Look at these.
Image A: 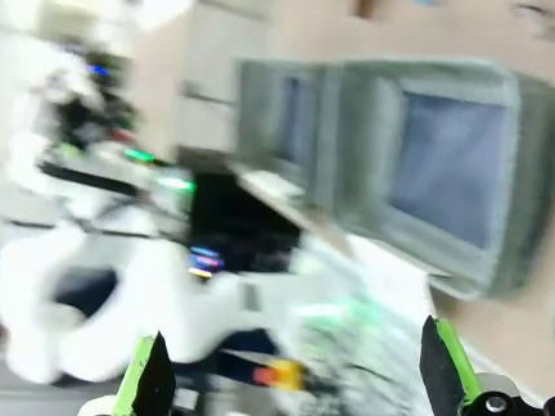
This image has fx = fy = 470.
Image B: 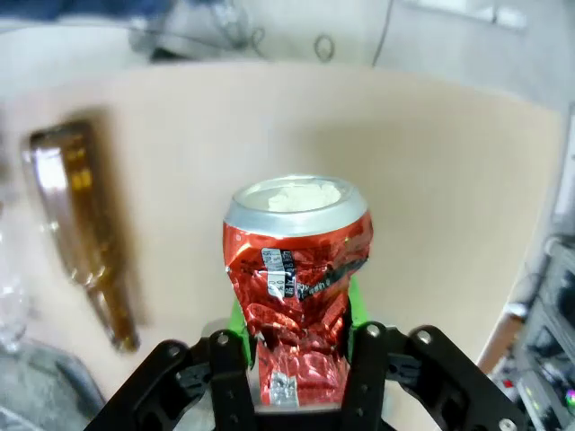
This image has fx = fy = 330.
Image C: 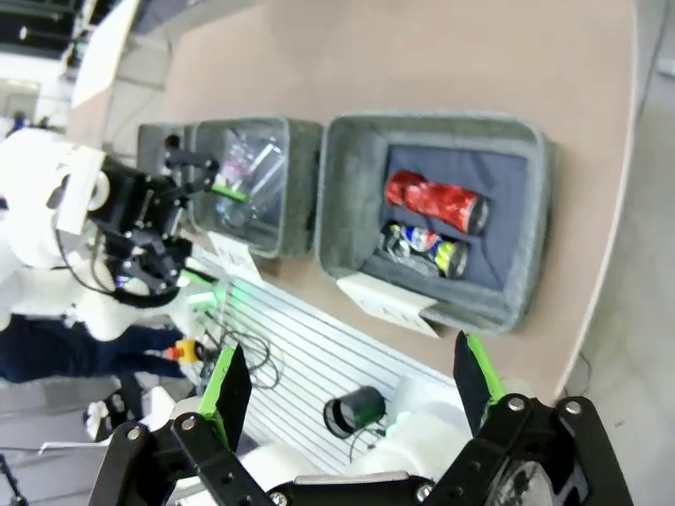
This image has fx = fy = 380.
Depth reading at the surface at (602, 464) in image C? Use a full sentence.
The depth at the surface at (602, 464) in image C is 0.068 metres.
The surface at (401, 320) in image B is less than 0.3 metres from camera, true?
Yes.
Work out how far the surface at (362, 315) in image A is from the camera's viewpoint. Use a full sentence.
The depth at the surface at (362, 315) in image A is 0.903 metres.
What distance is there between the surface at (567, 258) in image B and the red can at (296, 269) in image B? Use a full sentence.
Between the surface at (567, 258) in image B and the red can at (296, 269) in image B, the distance is 1.485 metres.
